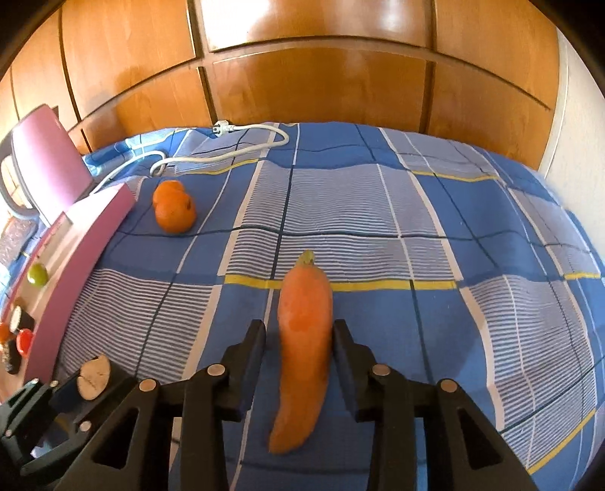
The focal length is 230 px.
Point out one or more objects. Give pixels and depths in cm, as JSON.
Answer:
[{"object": "blue checked cloth", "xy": [434, 234], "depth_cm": 16.8}, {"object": "long orange carrot", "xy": [304, 325], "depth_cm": 10.5}]

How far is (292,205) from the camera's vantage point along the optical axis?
201 mm

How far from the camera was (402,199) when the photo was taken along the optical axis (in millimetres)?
197

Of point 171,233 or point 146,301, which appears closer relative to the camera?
point 146,301

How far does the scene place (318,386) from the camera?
0.098m

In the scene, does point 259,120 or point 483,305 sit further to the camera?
point 259,120

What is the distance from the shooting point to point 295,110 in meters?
0.340

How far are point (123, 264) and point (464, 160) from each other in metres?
0.446

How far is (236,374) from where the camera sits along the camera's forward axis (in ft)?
0.251

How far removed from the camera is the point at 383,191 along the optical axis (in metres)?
0.206

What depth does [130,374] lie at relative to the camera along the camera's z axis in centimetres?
10.9

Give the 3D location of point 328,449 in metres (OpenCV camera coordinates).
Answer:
(0.014, 0.087, 0.082)

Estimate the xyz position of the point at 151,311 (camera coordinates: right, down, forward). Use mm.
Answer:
(-105, 34, 141)

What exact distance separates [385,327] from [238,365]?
0.085 meters

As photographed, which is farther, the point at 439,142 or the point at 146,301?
the point at 439,142

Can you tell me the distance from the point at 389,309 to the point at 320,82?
365 mm

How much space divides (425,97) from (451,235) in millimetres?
308

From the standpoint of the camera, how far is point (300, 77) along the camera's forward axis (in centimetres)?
29.2
